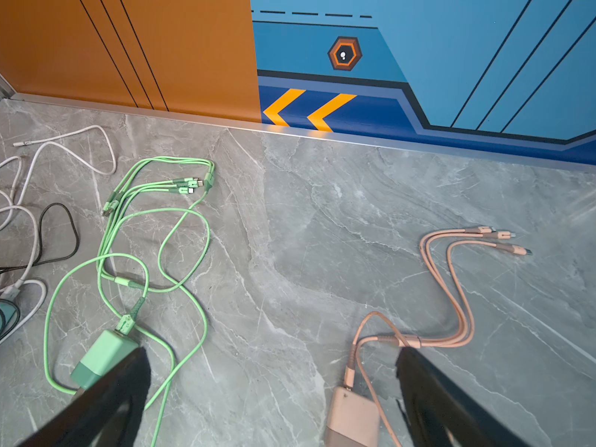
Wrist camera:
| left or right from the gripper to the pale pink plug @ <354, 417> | Right |
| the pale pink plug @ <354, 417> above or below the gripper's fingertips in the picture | Below |
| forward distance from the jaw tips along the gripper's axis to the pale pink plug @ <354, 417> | 2.4 in |
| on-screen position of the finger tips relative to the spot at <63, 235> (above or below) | Below |
